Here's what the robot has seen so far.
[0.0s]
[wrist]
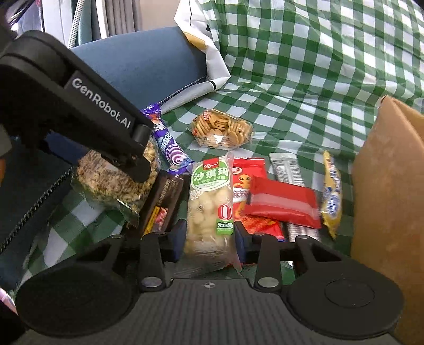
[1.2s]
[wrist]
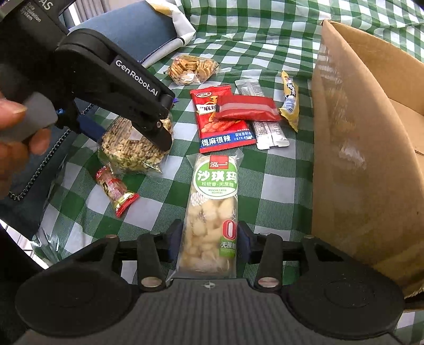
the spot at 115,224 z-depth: 19 centimeters
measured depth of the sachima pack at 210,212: 14 centimeters
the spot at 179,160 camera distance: 24 centimeters
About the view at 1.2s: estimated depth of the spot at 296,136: 24 centimeters
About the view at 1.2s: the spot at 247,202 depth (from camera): 20 centimeters
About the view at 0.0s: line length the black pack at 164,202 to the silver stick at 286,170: 16 centimeters
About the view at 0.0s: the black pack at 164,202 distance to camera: 20 centimeters
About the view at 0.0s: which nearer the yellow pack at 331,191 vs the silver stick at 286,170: the yellow pack
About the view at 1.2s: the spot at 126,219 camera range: 19 centimeters
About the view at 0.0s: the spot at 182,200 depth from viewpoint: 22 centimeters
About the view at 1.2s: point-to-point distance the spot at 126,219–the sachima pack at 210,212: 11 centimeters
